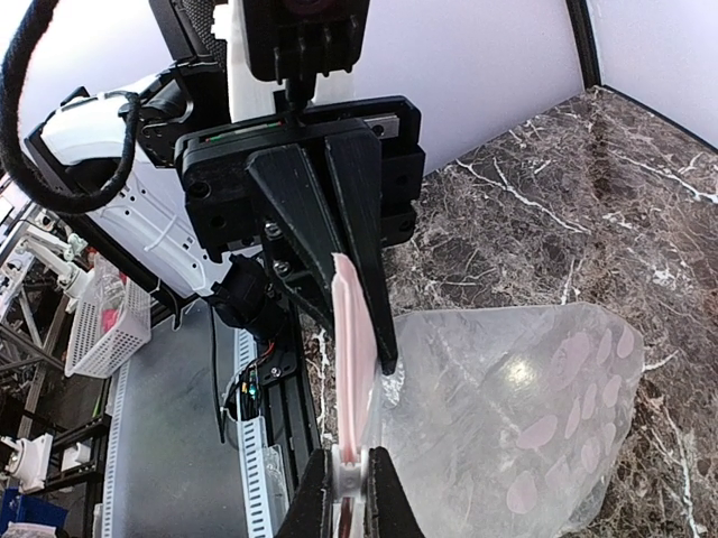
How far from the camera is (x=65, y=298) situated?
3199 millimetres

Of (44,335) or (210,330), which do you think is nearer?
(210,330)

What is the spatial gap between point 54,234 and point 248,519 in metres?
1.097

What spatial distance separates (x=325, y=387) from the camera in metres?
0.488

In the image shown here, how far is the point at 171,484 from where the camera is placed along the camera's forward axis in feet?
1.633

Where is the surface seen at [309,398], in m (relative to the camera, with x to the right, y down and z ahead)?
(-0.052, 0.171, 0.491)

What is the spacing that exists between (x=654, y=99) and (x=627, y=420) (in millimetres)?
557

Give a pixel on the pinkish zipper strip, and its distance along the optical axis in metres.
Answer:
(355, 359), 0.098 metres

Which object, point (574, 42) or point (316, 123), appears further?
point (574, 42)

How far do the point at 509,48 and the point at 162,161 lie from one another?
2.034 ft

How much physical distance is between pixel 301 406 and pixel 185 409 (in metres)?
0.245

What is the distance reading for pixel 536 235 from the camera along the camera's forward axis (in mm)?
470

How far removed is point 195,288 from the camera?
47.7 centimetres

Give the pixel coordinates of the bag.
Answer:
[527, 415]

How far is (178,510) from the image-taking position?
46.0 centimetres

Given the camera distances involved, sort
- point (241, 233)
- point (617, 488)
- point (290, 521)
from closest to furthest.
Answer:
point (290, 521) → point (241, 233) → point (617, 488)

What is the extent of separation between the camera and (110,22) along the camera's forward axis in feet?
1.366

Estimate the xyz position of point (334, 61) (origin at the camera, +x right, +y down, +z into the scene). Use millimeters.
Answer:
(-4, -64, 105)

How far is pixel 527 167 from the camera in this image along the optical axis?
0.552m
